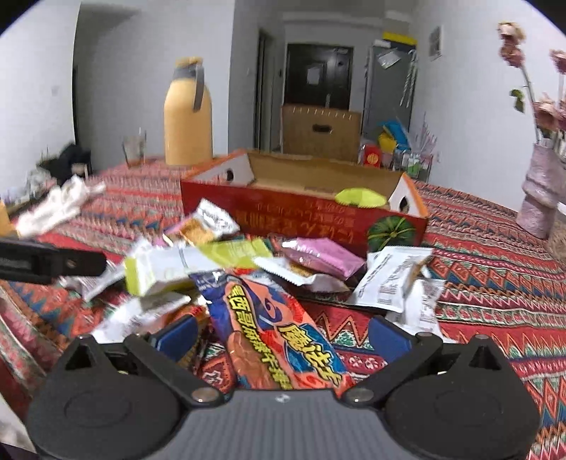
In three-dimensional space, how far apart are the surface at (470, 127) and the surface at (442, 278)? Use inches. 54.5 inches
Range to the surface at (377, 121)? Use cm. 261.6 centimeters
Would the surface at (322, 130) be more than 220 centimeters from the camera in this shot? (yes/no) no
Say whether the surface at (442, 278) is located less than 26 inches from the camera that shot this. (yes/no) yes
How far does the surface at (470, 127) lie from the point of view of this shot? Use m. 1.081 meters
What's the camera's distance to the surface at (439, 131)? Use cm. 158.8 centimeters
